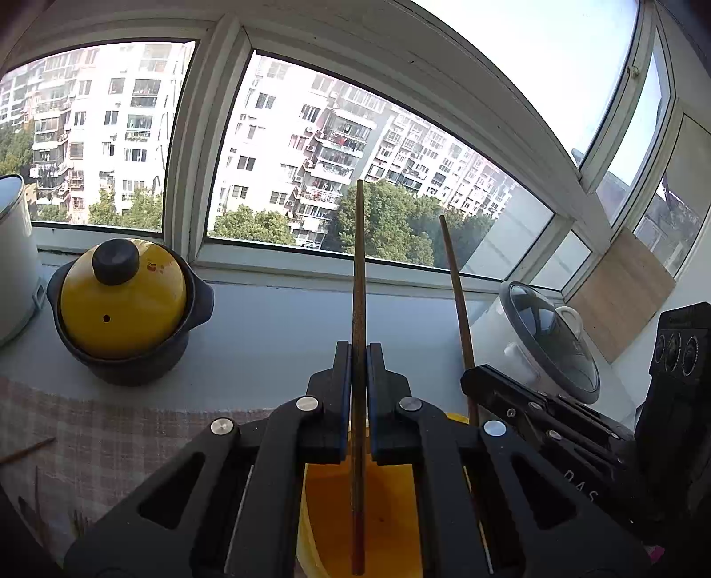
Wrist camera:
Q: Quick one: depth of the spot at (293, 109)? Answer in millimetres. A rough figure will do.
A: ~297 mm
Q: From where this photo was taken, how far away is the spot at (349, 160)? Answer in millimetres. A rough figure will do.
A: ~380 mm
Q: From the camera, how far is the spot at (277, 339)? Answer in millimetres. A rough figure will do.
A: ~339 mm
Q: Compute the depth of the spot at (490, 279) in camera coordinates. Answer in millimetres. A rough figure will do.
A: ~758 mm
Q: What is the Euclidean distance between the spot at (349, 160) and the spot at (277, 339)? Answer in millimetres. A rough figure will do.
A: ~274 mm
